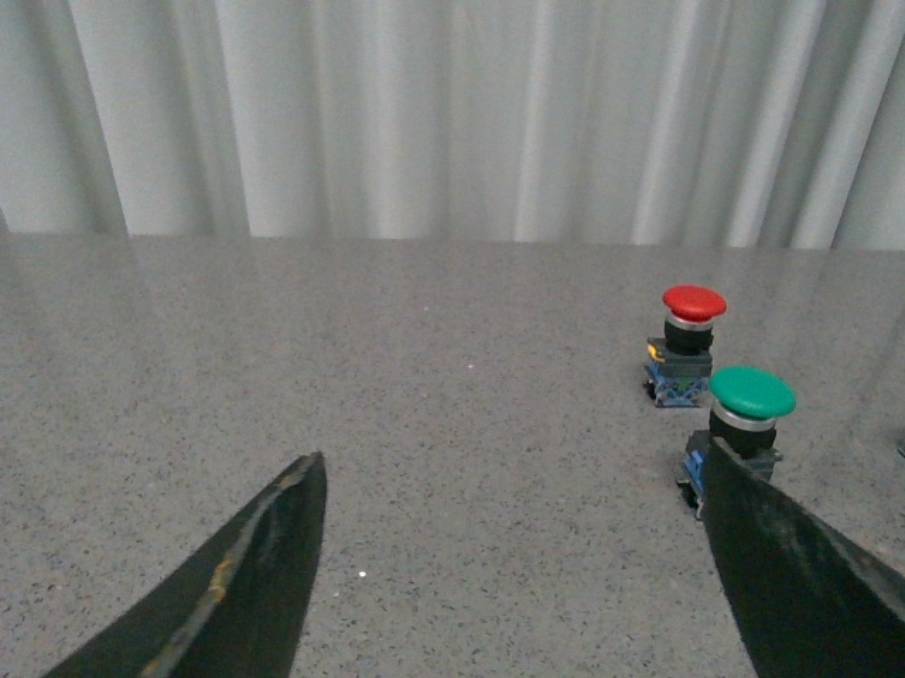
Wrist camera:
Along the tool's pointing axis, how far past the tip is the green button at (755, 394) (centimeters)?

Approximately 13.9cm.

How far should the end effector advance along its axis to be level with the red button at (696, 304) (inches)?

Approximately 9.3in.

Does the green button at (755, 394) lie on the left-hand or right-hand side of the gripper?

Right.

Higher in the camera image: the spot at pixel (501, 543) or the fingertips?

The fingertips.

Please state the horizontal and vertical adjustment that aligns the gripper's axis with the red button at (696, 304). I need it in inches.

Right 5.6in, down 3.2in.

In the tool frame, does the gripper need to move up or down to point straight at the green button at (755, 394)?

Down.

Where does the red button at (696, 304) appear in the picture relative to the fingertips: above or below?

Above.

